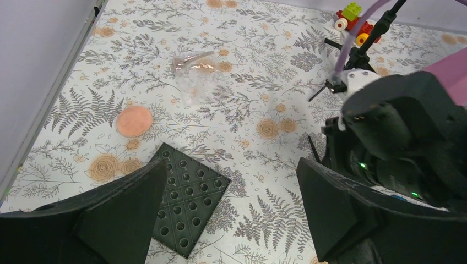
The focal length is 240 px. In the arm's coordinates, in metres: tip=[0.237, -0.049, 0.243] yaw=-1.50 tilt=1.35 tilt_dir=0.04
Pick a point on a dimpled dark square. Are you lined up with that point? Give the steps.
Dimpled dark square: at (196, 185)
Going straight down, the gripper lands at: (215, 218)
Gap right in the picture ≈ -0.031 m
Gap up in the picture ≈ 0.046 m
Picture right, in the arm's axes = (cos(yaw), sin(yaw)) = (cos(-1.50), sin(-1.50)) = (0.071, -0.997)
Picture up, in the arm's axes = (-sin(yaw), cos(yaw)) = (0.997, 0.071)
Move = gap right × picture right + gap up × picture up = -0.031 × (0.071, -0.997) + 0.046 × (0.997, 0.071) = (0.044, 0.034) m
Goal = tip + move = (0.237, -0.049) + (0.044, 0.034) = (0.281, -0.015) m
Distance to move = √(0.044² + 0.034²) = 0.056 m
Lined up (within 0.02 m)? 0.056 ≥ 0.02, so no
